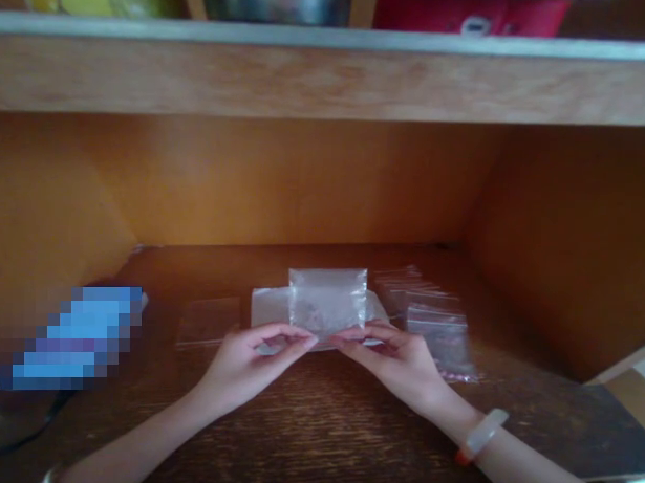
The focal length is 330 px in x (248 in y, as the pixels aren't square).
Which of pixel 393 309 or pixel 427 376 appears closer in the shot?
pixel 427 376

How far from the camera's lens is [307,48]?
11.3 cm

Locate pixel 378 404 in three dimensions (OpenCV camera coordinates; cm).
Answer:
(5.5, 21.1, 29.7)

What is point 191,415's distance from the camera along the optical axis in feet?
0.790

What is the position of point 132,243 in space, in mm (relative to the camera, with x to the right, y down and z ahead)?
(-306, 9, 549)

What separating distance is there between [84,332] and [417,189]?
50.1cm

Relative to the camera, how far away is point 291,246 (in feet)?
2.011

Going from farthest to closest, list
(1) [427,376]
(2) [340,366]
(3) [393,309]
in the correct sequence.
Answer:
(3) [393,309] → (2) [340,366] → (1) [427,376]

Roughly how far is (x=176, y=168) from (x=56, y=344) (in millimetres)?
328

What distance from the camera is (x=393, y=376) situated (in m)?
0.258

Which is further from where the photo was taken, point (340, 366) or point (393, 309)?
point (393, 309)

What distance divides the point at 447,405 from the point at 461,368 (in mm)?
106

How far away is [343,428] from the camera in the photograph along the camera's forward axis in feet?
0.895

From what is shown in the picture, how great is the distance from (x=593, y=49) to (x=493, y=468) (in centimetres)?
32.2

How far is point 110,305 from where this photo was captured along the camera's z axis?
0.369m

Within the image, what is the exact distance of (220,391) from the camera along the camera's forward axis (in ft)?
0.829

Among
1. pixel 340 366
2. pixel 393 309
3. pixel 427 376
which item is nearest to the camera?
pixel 427 376

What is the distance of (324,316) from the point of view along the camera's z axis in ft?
1.353

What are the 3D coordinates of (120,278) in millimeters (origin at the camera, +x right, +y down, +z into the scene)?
(-302, 77, 500)

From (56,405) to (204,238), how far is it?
0.366m

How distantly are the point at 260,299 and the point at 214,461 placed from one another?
24.4 cm

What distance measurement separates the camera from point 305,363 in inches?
13.43
